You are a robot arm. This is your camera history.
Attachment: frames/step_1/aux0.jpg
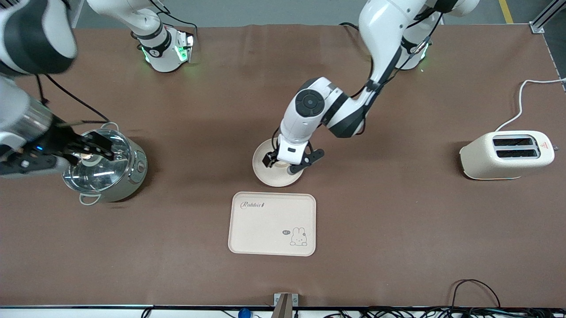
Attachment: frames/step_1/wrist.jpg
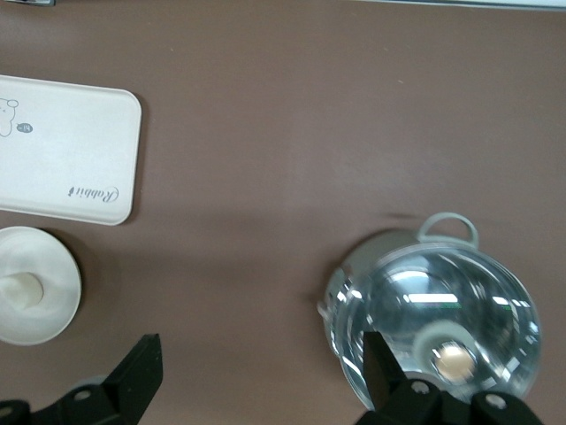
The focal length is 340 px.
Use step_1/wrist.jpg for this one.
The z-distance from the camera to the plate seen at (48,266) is 57.3 cm.
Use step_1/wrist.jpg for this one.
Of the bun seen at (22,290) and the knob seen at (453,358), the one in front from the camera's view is the knob.
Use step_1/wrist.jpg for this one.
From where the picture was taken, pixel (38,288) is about 57.1 cm away.
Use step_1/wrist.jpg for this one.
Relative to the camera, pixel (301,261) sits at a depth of 55.5 cm.
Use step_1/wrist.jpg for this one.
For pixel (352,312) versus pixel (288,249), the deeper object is pixel (288,249).
